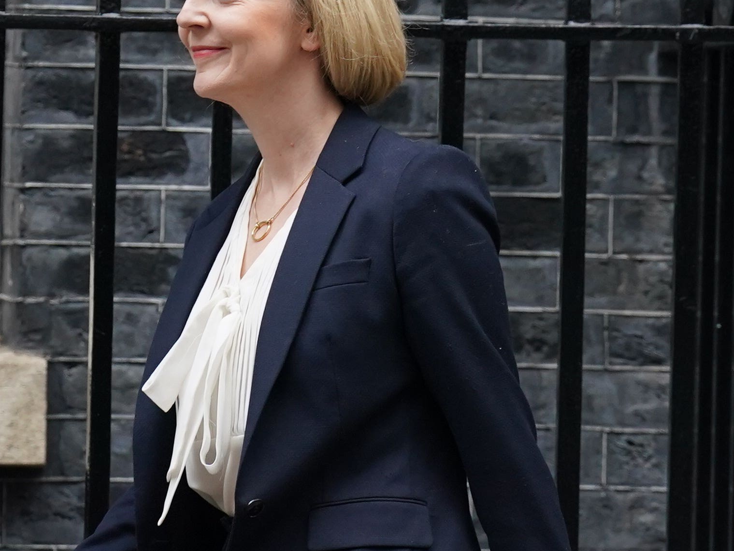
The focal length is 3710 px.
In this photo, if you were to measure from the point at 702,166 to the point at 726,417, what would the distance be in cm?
52

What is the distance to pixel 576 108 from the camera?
607 cm

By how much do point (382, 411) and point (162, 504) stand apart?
0.50 meters

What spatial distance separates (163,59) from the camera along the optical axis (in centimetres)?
833

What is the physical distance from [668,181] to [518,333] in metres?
0.49

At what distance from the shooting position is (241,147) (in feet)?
27.7

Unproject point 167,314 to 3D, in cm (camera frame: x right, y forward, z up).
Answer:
(-28, 516, -5)

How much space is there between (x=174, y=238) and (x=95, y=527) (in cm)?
258

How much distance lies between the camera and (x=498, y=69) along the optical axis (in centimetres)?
844

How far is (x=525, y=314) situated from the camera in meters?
8.44

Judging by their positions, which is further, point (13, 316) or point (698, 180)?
point (13, 316)

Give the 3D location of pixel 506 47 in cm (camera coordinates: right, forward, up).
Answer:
(32, 843, 52)

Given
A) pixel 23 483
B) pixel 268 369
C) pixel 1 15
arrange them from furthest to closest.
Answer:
pixel 23 483
pixel 1 15
pixel 268 369

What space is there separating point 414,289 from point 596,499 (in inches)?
155

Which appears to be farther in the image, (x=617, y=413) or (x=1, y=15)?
(x=617, y=413)

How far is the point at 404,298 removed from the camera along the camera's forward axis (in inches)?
182

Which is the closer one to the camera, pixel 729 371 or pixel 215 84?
pixel 215 84

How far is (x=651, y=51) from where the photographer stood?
852 centimetres

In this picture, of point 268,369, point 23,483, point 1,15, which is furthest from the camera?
point 23,483

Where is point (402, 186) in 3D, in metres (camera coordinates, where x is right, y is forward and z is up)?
(0.04, 4.67, 0.11)

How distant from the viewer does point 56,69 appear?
833cm

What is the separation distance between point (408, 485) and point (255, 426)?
21cm

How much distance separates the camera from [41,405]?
8.19m
